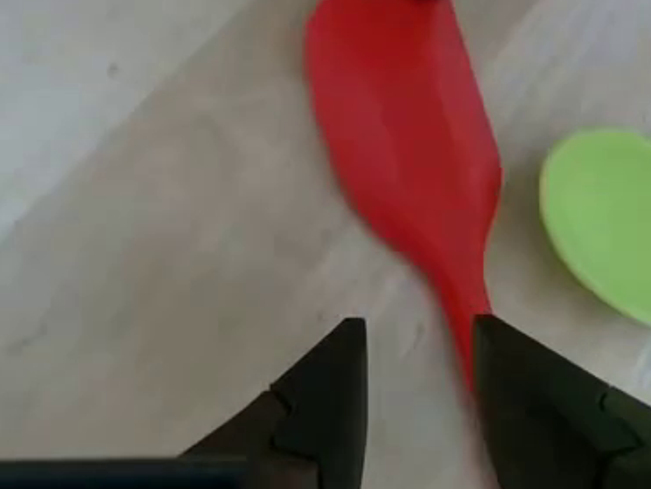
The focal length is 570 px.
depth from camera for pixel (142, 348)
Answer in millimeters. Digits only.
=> 103
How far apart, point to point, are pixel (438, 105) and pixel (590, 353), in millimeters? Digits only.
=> 71
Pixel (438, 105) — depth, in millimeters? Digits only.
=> 114
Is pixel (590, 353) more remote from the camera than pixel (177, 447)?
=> Yes.
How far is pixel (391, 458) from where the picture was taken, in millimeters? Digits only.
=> 114
